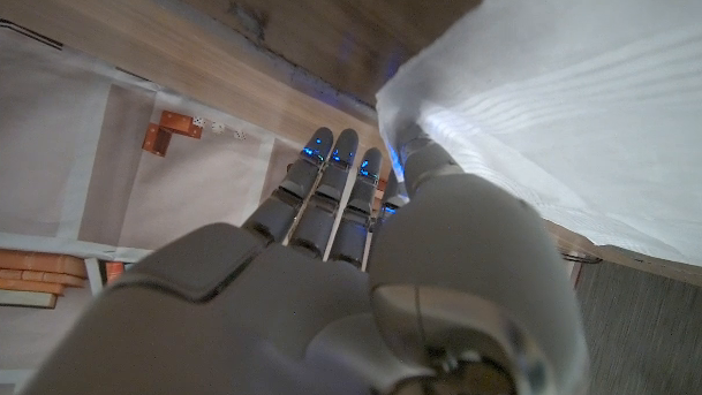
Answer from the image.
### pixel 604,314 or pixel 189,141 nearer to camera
pixel 189,141

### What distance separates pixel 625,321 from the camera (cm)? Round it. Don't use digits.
one hundred twenty-nine centimetres

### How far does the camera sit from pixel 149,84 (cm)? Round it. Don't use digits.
thirty-three centimetres

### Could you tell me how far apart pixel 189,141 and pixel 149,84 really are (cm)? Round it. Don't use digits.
seven centimetres

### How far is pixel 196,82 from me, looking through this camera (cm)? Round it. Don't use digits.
twenty-five centimetres

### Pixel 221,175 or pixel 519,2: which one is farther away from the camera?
pixel 221,175

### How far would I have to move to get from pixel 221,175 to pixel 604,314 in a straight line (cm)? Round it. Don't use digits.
one hundred ninety-six centimetres

